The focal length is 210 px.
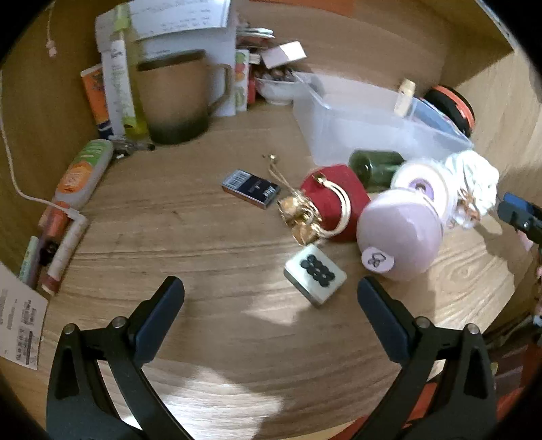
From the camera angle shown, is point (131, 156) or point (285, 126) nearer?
point (131, 156)

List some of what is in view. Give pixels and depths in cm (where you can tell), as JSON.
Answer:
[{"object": "clear jar", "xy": [422, 184]}, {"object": "brown mug", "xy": [178, 98], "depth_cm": 19.2}, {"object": "gold trinket", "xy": [300, 217], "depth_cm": 14.9}, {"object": "red pouch", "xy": [334, 200], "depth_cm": 14.7}, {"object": "white mahjong tile", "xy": [315, 276], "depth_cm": 12.2}, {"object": "lilac round case", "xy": [398, 234], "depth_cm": 10.5}]

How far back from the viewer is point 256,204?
0.175 m

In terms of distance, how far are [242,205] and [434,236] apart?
0.483 ft

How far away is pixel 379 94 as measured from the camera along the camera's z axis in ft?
0.933

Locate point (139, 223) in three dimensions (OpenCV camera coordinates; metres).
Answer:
(-0.115, 0.004, 0.157)

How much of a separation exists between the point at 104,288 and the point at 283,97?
36.3 centimetres

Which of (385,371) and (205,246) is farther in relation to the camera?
(205,246)

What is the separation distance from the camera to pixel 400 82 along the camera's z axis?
1.200 ft

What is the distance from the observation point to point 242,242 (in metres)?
0.153

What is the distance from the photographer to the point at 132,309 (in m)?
0.110

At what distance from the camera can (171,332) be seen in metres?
0.106

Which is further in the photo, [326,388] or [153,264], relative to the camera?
[153,264]

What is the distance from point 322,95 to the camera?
0.292 meters

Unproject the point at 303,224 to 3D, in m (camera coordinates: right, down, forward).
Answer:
(0.023, 0.004, 0.146)

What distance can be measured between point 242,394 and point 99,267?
144mm

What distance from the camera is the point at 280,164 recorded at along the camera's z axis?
217mm

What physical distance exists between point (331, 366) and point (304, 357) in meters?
0.019
